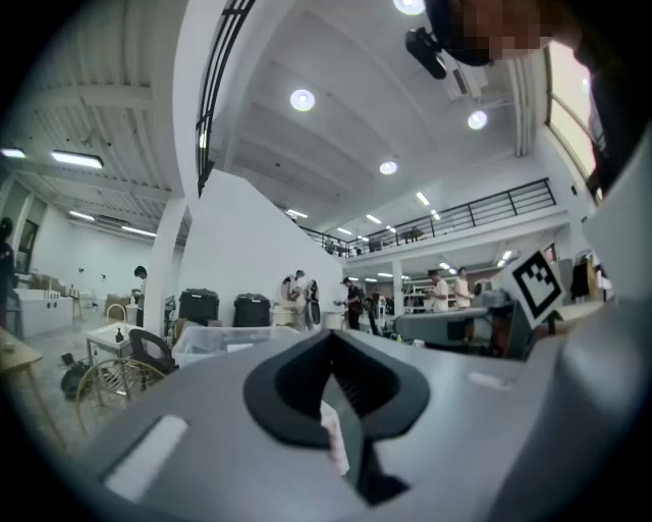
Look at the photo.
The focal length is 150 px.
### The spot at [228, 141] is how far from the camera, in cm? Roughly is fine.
Around 329 cm.

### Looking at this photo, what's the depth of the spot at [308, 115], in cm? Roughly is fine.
Around 381 cm.

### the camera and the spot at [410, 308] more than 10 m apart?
Nope.

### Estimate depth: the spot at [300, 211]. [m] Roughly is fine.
Around 8.73 m.

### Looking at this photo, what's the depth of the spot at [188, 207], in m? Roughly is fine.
Around 1.95 m.

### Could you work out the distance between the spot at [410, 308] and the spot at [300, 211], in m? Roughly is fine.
Around 7.38 m.

